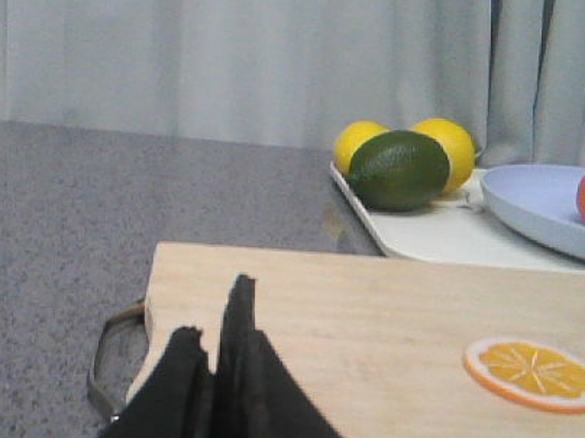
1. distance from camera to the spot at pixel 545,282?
Approximately 17.2 inches.
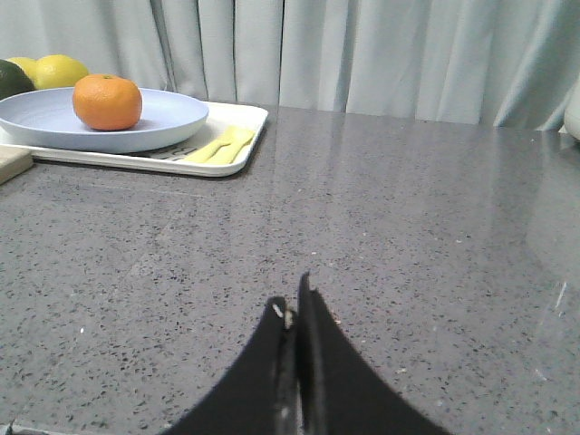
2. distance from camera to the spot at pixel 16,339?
Approximately 8.8 inches.
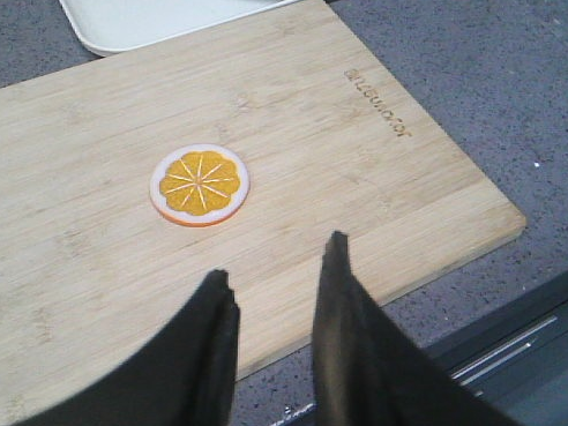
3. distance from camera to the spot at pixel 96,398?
Approximately 2.9 inches.
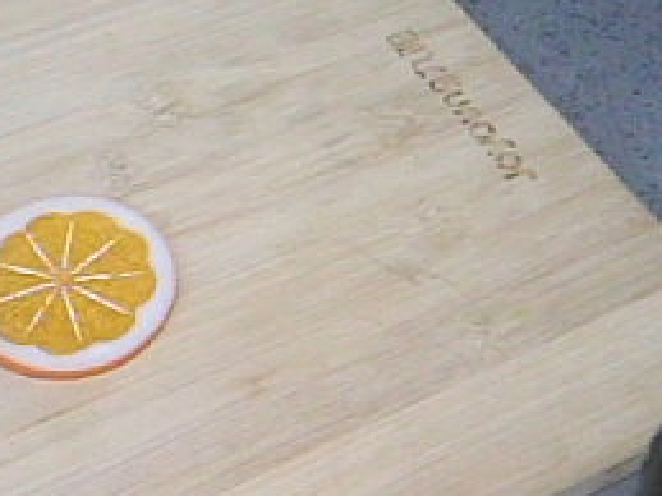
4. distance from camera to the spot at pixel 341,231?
Approximately 13.8 inches.
